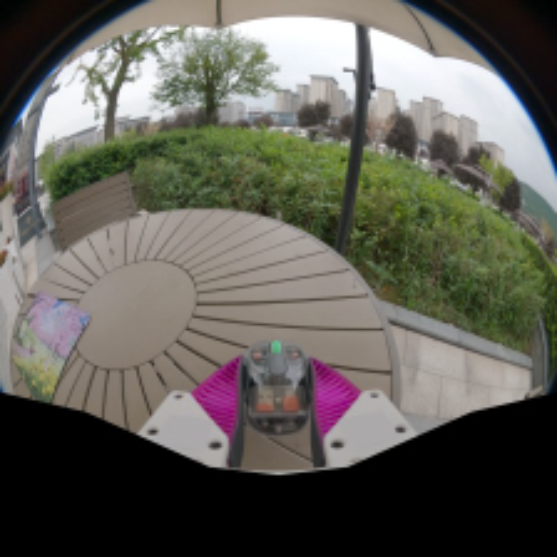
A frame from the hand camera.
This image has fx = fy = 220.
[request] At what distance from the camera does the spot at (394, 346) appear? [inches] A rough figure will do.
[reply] 11 inches
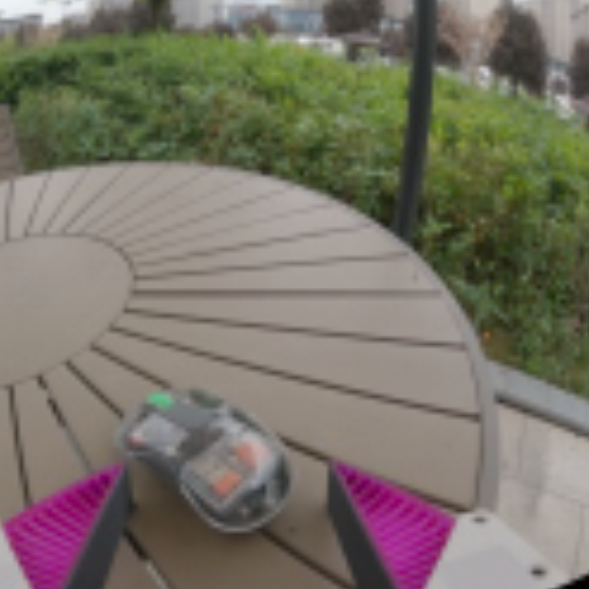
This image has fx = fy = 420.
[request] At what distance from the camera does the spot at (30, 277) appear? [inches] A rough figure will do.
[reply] 14 inches
